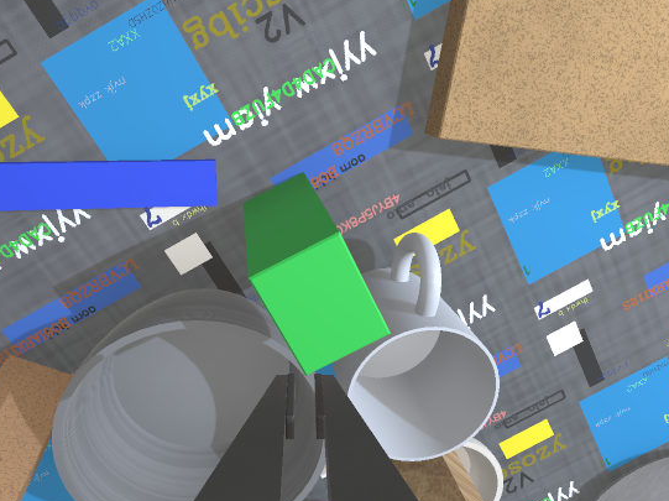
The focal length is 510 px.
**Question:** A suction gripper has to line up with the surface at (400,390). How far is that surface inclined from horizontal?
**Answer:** 88 degrees.

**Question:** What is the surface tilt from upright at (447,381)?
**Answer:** 1 degree.

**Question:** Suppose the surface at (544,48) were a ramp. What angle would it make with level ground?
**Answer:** 0 degrees.

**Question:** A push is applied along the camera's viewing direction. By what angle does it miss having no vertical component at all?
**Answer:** 66 degrees.

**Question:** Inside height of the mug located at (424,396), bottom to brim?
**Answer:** 2.6 inches.

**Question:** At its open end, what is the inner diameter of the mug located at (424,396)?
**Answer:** 2.8 inches.

